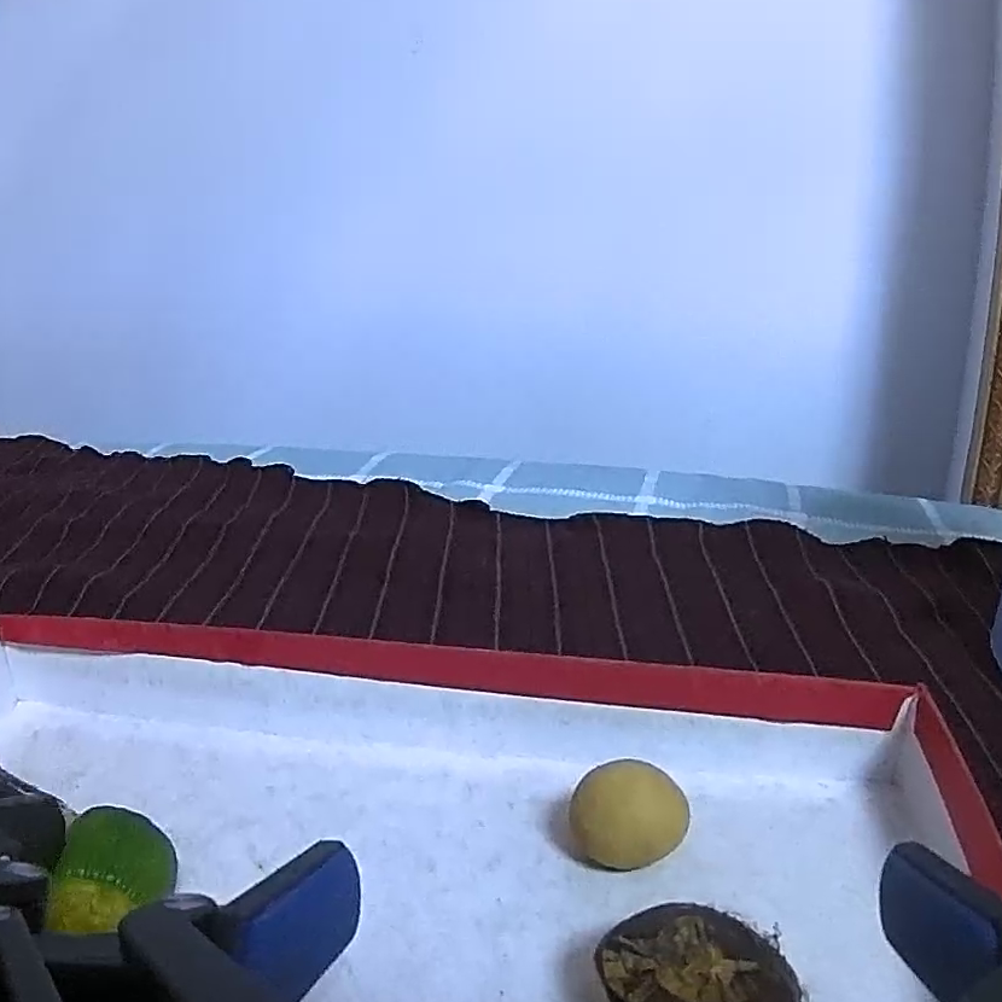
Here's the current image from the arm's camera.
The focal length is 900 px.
<question>Guess how far the round yellow fruit at (627, 813) is from the lens.</question>
<answer>The round yellow fruit at (627, 813) sits about 224 millimeters away.</answer>
<question>Could you tell me the width of the round yellow fruit at (627, 813)?</question>
<answer>That'd be about 31 millimeters.</answer>
<question>Taking depth into account, what's the distance between the round yellow fruit at (627, 813) and the dark striped cloth at (44, 540)?</question>
<answer>About 387 millimeters.</answer>
<question>the depth at the dark striped cloth?</question>
<answer>421 millimeters.</answer>
